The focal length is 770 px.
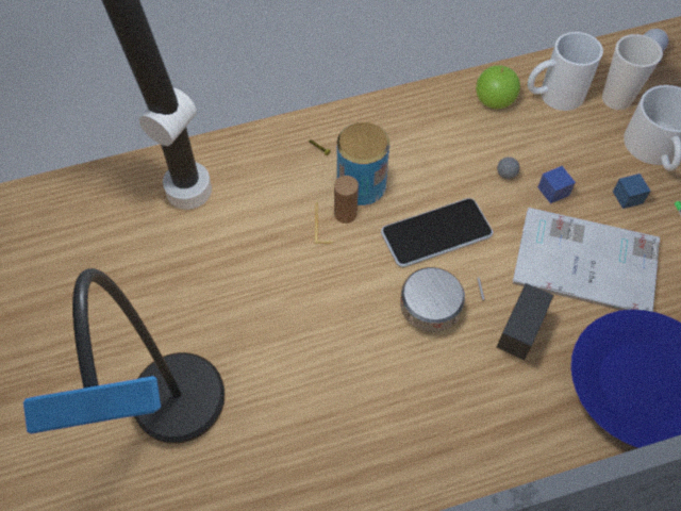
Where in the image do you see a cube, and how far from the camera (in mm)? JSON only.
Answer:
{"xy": [555, 184], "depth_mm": 1130}

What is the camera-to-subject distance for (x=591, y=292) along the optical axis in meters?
1.068

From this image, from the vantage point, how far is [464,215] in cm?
113.4

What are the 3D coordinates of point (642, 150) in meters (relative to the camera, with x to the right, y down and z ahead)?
(0.452, -0.157, 1.180)

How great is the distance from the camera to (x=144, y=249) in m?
1.112

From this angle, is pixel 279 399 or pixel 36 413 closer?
pixel 36 413

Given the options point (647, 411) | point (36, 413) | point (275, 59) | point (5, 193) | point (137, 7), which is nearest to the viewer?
point (36, 413)

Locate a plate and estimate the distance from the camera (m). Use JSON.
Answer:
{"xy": [647, 377], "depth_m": 1.011}

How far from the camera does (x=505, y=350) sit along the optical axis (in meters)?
1.029

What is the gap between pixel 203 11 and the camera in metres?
2.705

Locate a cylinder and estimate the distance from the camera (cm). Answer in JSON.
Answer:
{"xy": [346, 199], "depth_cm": 108.3}

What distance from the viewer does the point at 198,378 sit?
0.992 meters

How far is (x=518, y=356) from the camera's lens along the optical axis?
1.024 meters

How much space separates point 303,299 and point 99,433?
321 millimetres

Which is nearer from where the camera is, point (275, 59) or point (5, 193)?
point (5, 193)

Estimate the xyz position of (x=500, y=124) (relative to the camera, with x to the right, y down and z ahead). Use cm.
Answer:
(25.2, -20.8, 123.2)

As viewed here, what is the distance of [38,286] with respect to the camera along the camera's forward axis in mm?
1080

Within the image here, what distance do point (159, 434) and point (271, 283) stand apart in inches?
10.23

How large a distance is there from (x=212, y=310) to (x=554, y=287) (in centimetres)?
47.2

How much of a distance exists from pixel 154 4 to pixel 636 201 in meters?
2.086
